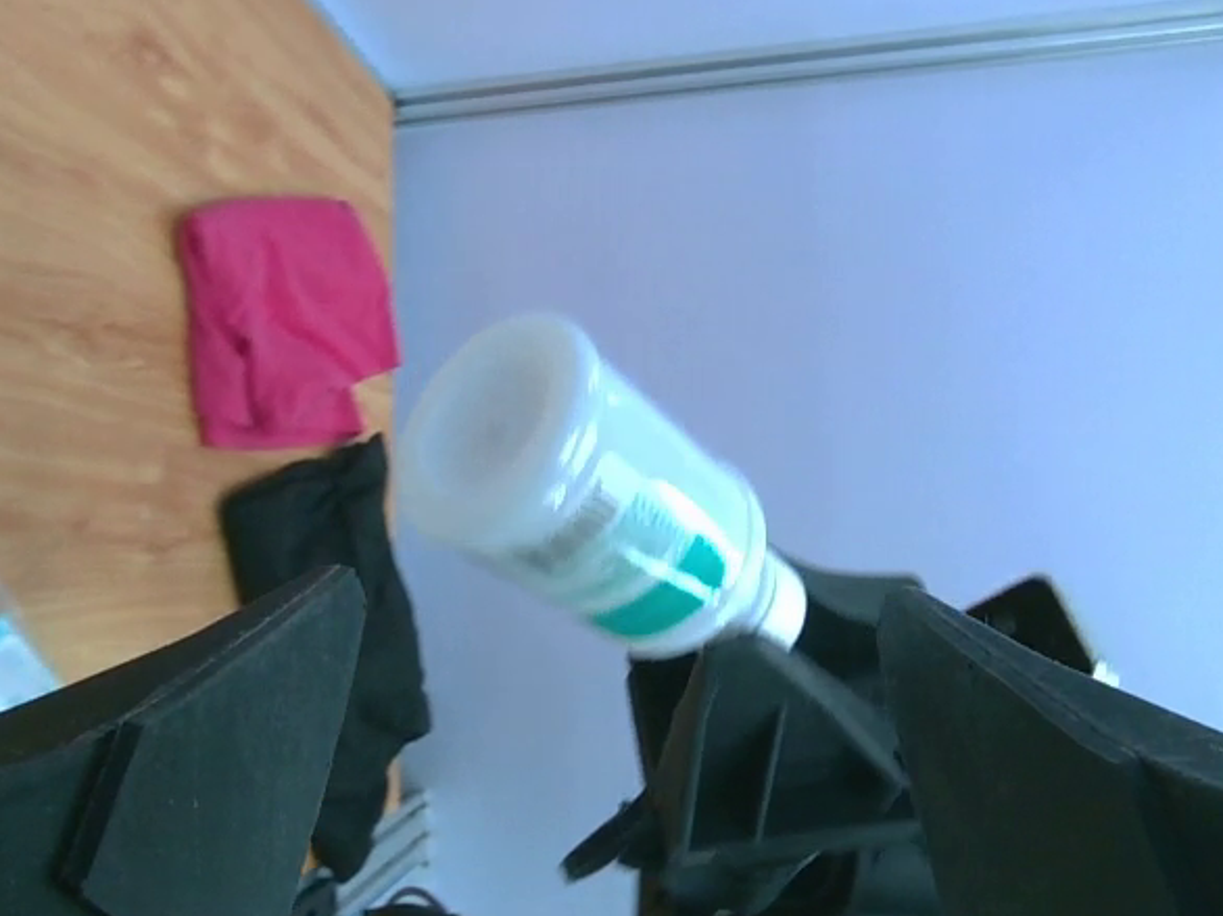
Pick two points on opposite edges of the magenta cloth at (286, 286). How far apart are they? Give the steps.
True span ≈ 18.1 cm
Endpoints: (277, 200), (303, 445)
Span in the image = √((303 - 277)² + (445 - 200)²) = 246 px
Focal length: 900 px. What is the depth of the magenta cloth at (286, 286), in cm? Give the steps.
Distance = focal length × true span / span in the image = 900 × 18.1 / 246 = 66.2 cm
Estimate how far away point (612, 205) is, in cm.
93.6
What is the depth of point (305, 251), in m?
0.671
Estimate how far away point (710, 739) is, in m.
0.211
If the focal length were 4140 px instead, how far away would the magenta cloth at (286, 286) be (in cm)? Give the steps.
Distance = focal length × true span / span in the image = 4140 × 18.1 / 246 = 304.6 cm
